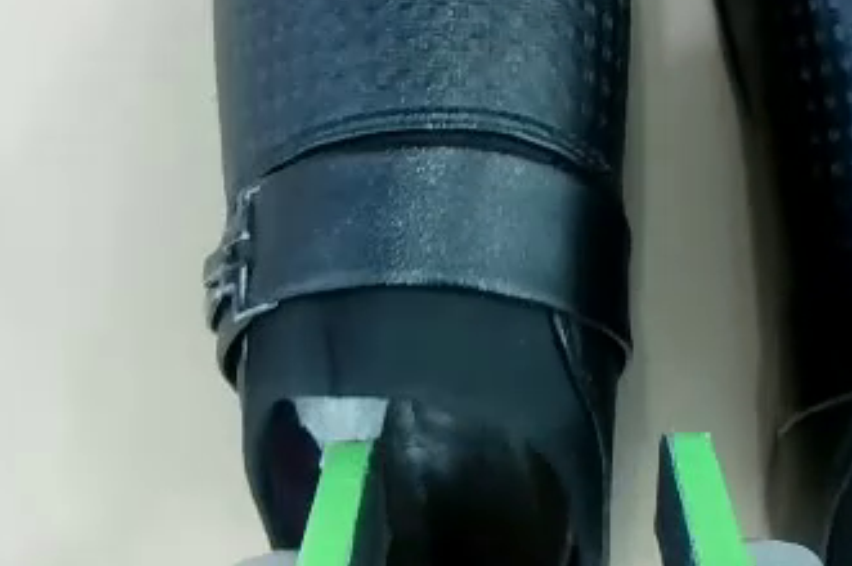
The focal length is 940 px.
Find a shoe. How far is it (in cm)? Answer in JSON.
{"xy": [420, 263], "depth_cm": 13.3}
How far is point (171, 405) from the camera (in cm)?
24.9
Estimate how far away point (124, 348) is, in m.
0.244
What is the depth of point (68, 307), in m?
0.240
